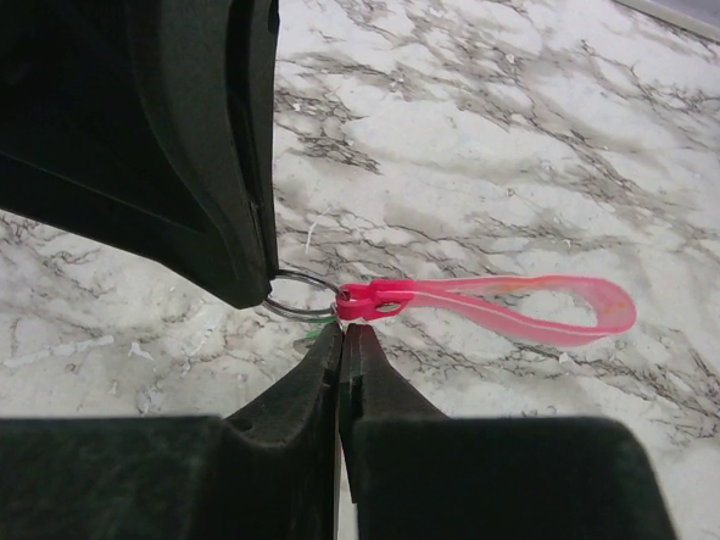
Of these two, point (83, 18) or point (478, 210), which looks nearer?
point (83, 18)

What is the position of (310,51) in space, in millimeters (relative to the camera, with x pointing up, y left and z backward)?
(191, 44, -421)

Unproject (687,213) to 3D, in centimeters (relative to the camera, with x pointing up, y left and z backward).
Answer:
(4.5, -26.3, -37.7)

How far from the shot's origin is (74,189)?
0.110 meters

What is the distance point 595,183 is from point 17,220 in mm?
430

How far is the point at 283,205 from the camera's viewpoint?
35.2 centimetres

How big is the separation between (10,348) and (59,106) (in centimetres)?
26.9

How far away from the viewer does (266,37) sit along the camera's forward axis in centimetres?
9.1

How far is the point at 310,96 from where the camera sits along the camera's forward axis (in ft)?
1.309

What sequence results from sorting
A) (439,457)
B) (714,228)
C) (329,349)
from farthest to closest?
(714,228)
(329,349)
(439,457)

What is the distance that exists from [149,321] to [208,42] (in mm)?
271

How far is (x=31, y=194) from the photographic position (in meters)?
0.106

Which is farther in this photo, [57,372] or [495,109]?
[495,109]

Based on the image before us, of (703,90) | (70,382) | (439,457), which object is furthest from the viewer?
(703,90)

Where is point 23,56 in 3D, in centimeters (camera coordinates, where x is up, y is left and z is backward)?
(3.5, 5.5, -7.8)

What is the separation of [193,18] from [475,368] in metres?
0.283

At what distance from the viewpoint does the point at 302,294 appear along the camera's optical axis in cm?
32.3

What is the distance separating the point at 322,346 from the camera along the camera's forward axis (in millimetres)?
119

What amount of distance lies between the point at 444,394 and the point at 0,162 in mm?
258

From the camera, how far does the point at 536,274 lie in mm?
342

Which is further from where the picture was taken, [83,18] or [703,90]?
[703,90]

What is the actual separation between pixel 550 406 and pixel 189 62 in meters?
0.300

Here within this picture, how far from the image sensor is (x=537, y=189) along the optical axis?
376 mm
